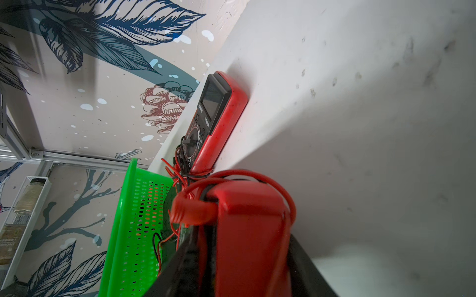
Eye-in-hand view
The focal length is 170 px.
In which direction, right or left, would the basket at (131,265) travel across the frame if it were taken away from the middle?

Left.

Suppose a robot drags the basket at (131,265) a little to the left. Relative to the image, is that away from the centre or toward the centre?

Away from the centre.

